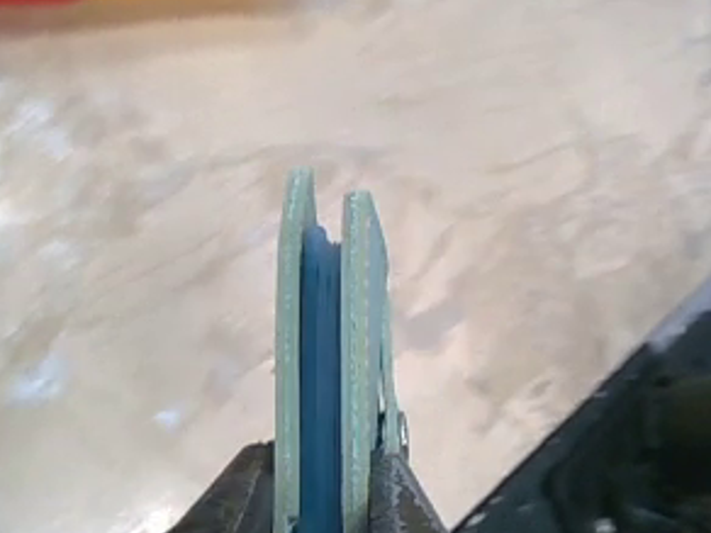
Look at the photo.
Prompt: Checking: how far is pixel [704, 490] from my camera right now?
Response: Close to 47.7 cm.

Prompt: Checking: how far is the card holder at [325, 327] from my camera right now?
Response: Close to 13.5 cm.

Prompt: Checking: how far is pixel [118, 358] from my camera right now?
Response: Close to 31.7 cm.

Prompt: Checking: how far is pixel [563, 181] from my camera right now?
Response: Close to 50.3 cm.

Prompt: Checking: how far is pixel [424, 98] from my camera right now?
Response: Close to 44.1 cm.

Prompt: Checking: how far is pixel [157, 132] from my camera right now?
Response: Close to 34.3 cm.

